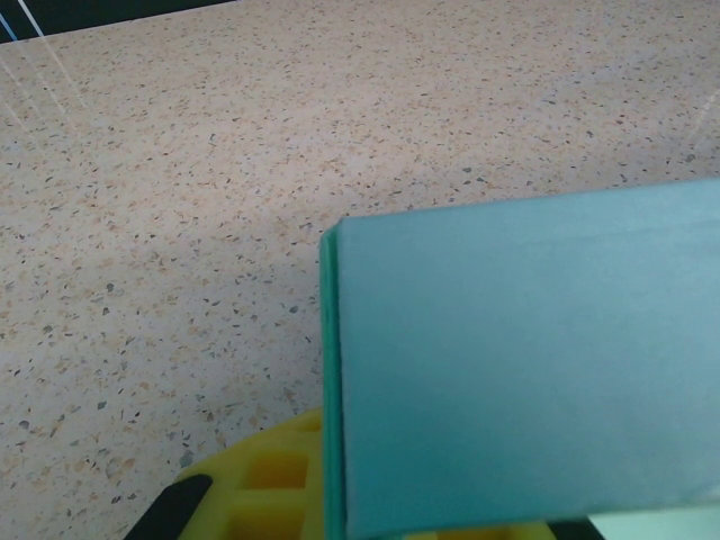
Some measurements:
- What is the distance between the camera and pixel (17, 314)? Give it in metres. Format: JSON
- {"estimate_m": 0.176}
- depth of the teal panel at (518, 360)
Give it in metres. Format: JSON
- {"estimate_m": 0.054}
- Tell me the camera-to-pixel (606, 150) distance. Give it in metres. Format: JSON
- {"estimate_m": 0.218}
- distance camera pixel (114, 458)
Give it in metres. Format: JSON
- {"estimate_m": 0.140}
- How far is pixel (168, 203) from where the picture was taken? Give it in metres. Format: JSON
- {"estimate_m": 0.211}
